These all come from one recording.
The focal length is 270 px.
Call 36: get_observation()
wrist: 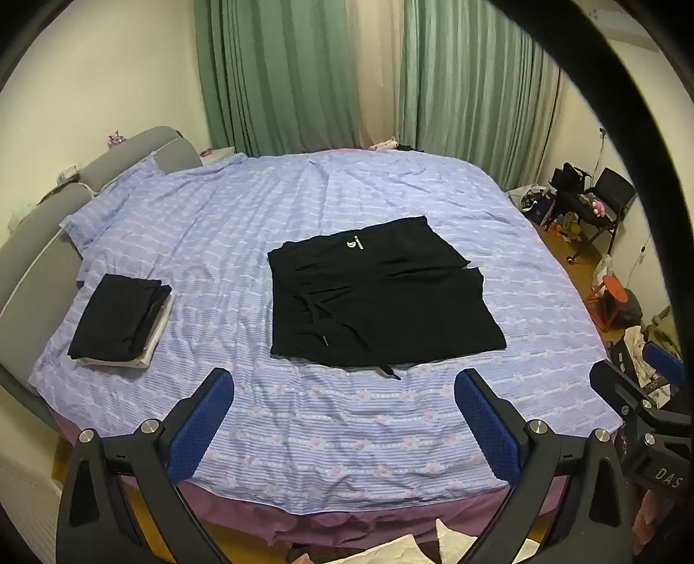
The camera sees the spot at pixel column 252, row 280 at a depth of 69.2 cm.
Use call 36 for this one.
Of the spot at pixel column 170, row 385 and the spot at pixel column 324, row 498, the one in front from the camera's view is the spot at pixel column 324, row 498.
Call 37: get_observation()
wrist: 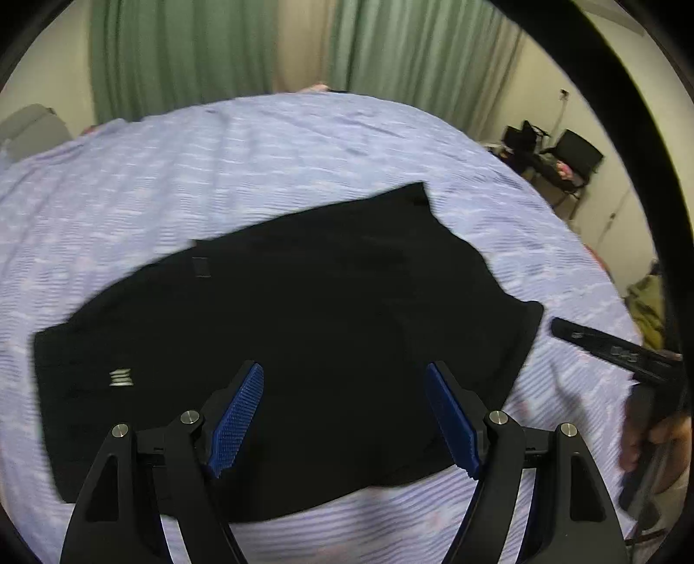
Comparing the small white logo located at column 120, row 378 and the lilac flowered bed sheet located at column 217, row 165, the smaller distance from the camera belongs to the small white logo.
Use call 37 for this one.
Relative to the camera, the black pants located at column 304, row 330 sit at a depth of 22.3 cm.
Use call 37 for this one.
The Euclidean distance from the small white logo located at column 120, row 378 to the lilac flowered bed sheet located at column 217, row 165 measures 36.3 cm.
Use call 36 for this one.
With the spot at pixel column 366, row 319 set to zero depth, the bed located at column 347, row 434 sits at -15.6 cm.
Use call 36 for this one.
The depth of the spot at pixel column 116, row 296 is 54.4 cm.
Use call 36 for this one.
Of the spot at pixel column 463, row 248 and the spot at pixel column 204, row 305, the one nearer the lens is the spot at pixel column 204, row 305.
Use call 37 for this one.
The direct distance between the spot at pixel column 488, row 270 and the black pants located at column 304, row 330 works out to 24.3 cm.
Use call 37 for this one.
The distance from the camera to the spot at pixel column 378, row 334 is 22.9 cm.
